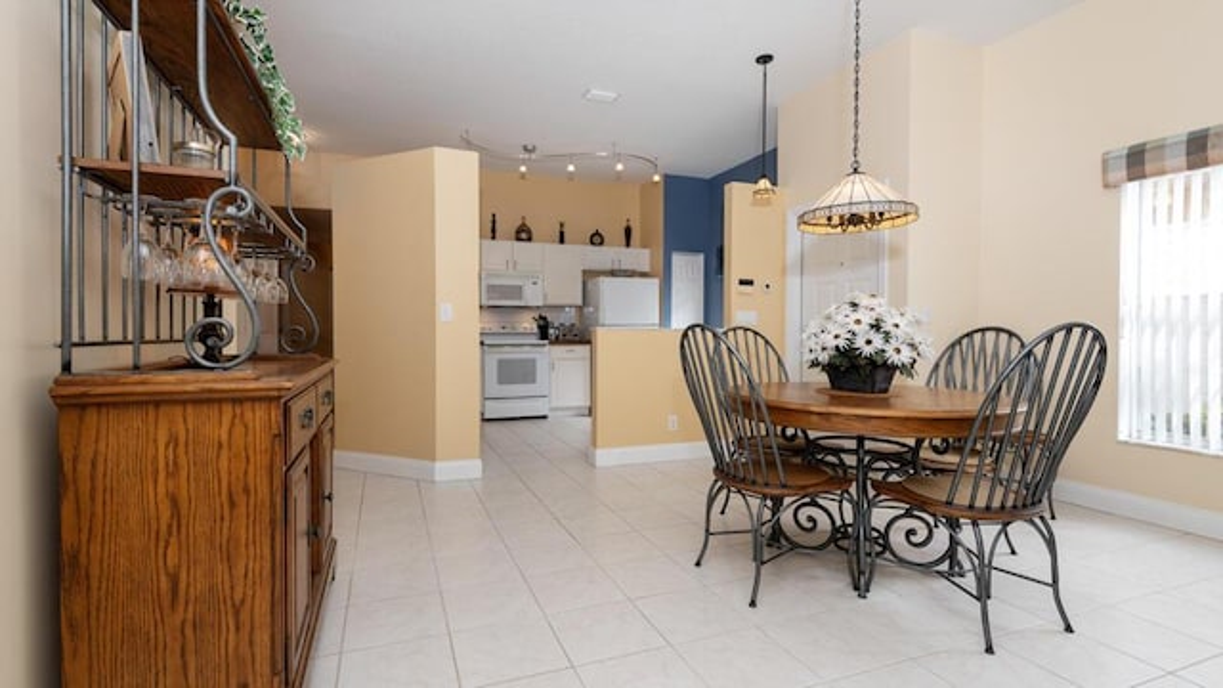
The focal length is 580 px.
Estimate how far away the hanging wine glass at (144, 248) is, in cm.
139.4
